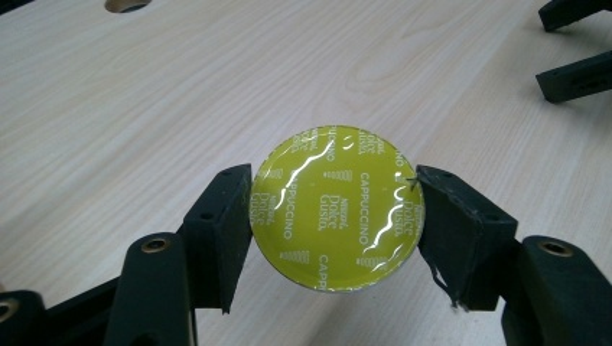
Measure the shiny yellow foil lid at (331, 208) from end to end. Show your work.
Real span: about 4.7 cm
Edges: (250, 208), (423, 208)
Span in pixels = 423 - 250 = 173 px
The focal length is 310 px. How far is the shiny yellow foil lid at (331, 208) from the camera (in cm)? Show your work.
Distance = focal length * real span / span in pixels = 310 * 4.7 / 173 = 8.4 cm
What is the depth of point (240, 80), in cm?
24.7
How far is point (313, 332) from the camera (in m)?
0.147
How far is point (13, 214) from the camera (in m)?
0.187
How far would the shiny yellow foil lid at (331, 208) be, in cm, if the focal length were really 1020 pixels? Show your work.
Distance = focal length * real span / span in pixels = 1020 * 4.7 / 173 = 27.7 cm
